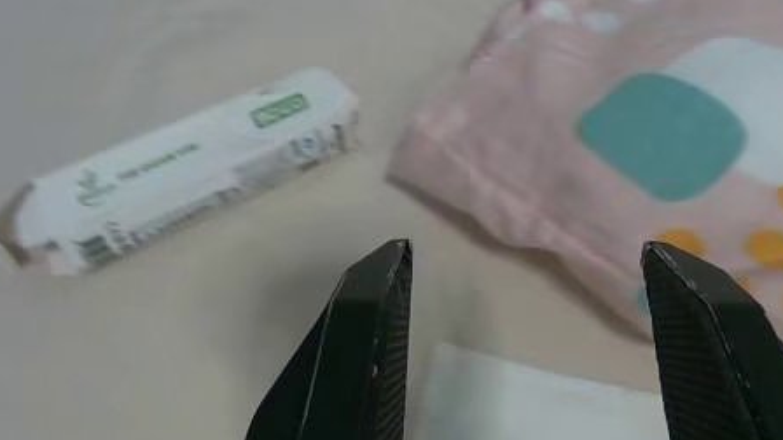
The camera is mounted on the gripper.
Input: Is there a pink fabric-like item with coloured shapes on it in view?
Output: Yes, there is.
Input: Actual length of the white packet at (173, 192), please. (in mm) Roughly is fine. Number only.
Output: 159
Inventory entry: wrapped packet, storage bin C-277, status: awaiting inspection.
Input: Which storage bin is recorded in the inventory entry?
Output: C-277
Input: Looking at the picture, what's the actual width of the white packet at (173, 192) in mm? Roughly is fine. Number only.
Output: 43
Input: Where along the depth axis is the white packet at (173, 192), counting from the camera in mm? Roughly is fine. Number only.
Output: 303
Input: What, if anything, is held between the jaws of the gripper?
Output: Nothing; the jaws are open.
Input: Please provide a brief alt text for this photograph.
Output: Open gripper above assorted items on a pale surface
